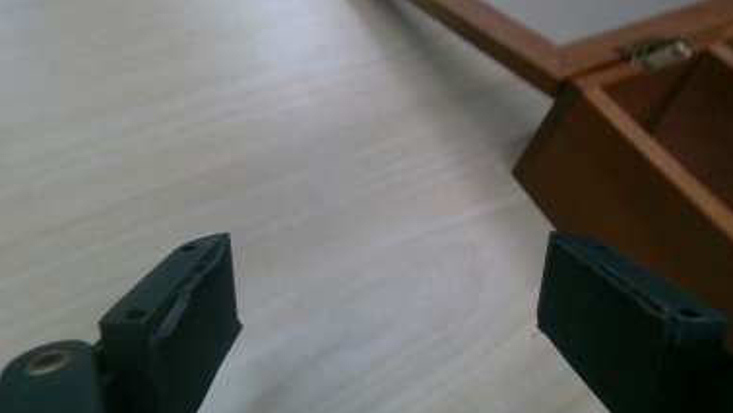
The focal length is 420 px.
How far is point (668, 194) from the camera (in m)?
0.125
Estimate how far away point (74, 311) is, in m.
0.144
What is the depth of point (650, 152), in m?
0.128
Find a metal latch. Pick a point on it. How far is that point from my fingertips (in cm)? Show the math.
Where the fingertips would meet: at (383, 258), depth ≈ 11.4 cm
Metal latch: at (656, 51), depth ≈ 15.4 cm
Forward = object depth − fingertip depth = 15.4 − 11.4 = 4.0 cm
Right of the fingertips ≈ 10.5 cm
Down from the fingertips ≈ -7.4 cm
Total distance = √(forward² + right² + down²) = √(4.0² + 10.5² + (-7.4)²) = 13.5 cm
